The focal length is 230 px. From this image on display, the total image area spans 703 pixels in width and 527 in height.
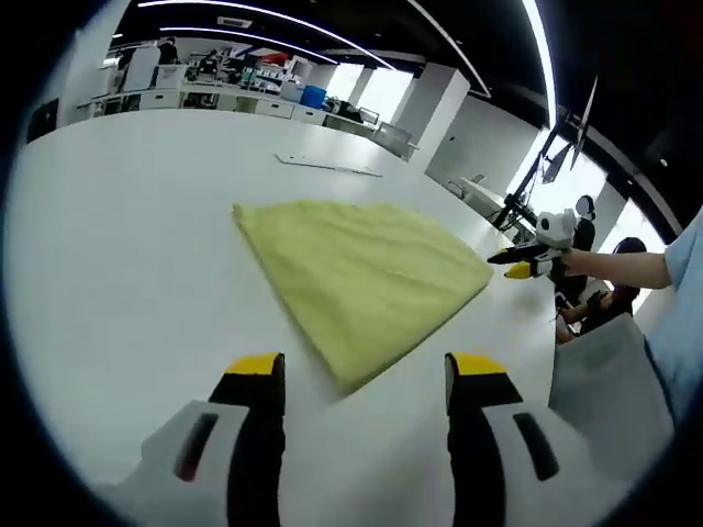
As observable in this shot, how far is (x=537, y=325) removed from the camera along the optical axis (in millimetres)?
319

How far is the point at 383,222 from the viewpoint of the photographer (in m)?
0.346

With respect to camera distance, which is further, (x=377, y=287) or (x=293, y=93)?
(x=293, y=93)

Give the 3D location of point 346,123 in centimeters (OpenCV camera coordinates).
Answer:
(-20.0, -168.9, 254.5)

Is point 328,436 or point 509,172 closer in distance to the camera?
point 328,436

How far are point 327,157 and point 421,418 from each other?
1.836 ft

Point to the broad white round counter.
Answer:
[122, 242]

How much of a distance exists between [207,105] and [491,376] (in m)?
5.068

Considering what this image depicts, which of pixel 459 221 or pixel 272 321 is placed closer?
pixel 272 321

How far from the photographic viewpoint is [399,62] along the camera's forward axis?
12.652 feet

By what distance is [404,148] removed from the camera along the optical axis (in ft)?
9.036

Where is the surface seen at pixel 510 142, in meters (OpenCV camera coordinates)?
(2.979, -2.348, 3.538)

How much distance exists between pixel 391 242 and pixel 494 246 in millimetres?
405

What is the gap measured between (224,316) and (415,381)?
14.9 cm

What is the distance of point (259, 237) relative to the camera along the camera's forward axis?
20.9 cm

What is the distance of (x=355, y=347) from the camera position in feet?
0.529

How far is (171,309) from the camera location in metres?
0.118

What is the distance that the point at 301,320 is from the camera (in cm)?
16.0
